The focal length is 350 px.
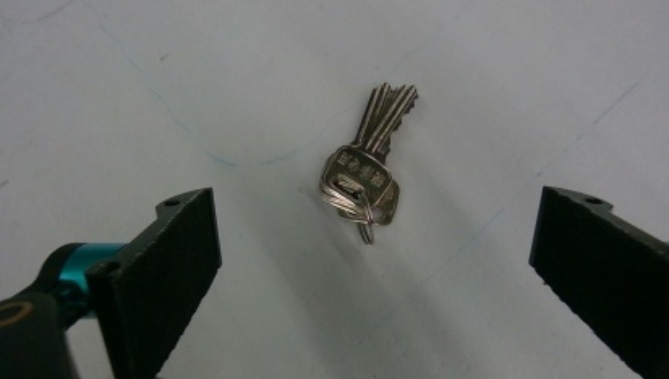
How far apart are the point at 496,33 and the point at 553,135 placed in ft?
0.160

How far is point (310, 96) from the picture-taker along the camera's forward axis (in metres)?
0.149

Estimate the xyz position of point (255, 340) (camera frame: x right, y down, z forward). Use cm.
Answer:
(-3.0, 5.8, 13.4)

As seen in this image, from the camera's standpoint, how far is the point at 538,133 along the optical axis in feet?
0.453

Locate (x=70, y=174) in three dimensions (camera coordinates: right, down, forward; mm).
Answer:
(-114, -7, 151)

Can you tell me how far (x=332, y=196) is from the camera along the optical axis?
0.446 ft

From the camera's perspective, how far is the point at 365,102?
14.6 cm

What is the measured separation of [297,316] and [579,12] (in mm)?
169

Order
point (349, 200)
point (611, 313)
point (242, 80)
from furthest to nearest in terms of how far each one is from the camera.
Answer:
point (242, 80) → point (349, 200) → point (611, 313)

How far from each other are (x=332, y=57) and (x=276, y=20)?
0.032m

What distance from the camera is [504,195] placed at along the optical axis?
0.443 ft

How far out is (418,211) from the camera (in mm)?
137

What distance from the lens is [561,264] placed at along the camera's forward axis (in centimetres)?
8.7

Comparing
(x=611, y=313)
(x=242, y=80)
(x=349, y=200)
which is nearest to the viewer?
(x=611, y=313)

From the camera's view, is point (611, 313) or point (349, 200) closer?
point (611, 313)

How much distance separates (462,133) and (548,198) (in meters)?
0.054

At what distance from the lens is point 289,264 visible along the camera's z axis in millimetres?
137

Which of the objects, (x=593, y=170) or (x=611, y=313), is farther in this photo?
(x=593, y=170)

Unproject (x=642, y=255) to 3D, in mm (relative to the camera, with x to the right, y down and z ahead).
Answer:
(56, 12, 64)

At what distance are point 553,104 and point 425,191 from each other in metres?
0.063

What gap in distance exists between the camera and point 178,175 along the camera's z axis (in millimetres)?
147

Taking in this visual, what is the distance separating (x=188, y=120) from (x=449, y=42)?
0.379ft
